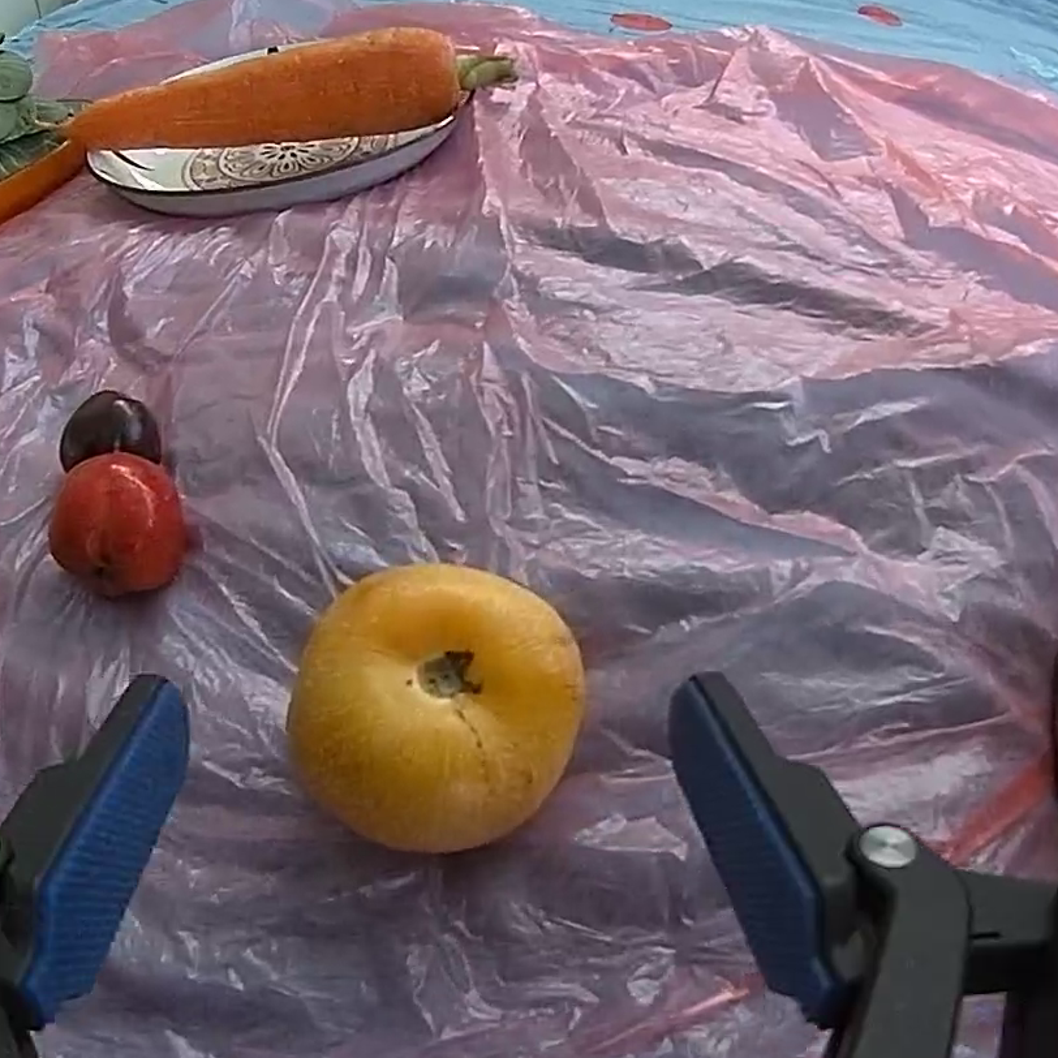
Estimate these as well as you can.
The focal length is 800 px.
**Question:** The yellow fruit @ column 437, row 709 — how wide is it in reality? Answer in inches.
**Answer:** 1.9 inches

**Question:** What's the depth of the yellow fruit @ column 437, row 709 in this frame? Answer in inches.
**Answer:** 4.9 inches

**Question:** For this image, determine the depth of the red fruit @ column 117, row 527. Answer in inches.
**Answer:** 6.6 inches

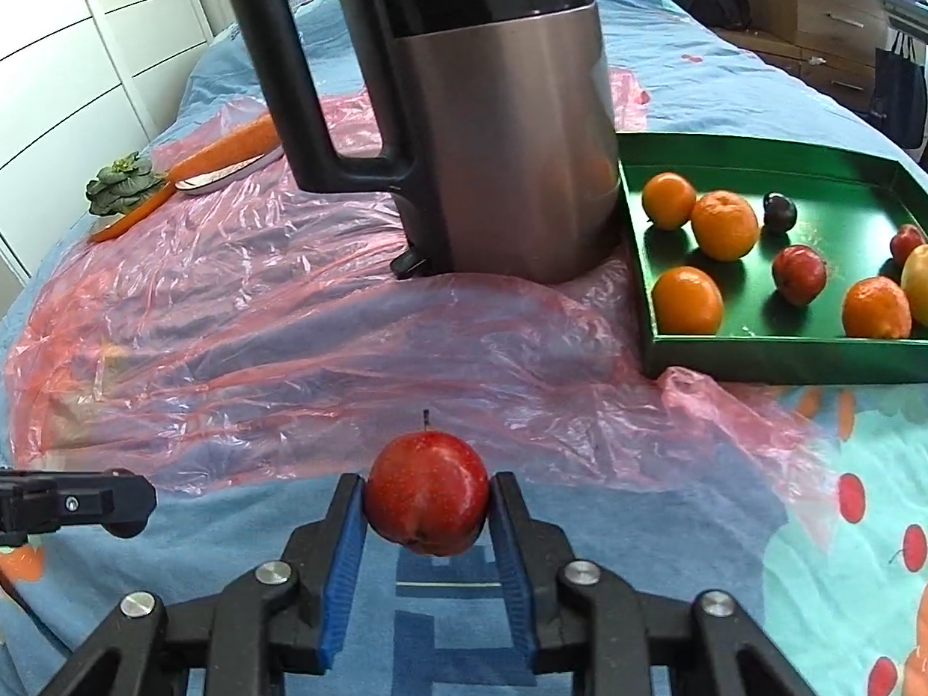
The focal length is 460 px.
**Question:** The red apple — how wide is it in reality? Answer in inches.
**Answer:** 1.3 inches

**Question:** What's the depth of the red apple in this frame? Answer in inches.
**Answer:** 4.2 inches

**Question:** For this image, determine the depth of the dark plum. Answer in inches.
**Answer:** 8.9 inches

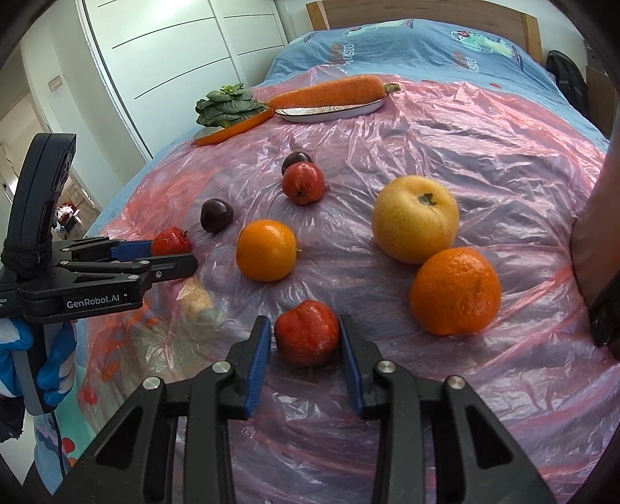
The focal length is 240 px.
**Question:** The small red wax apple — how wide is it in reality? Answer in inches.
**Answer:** 1.2 inches

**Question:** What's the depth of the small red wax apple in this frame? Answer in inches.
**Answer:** 3.9 inches

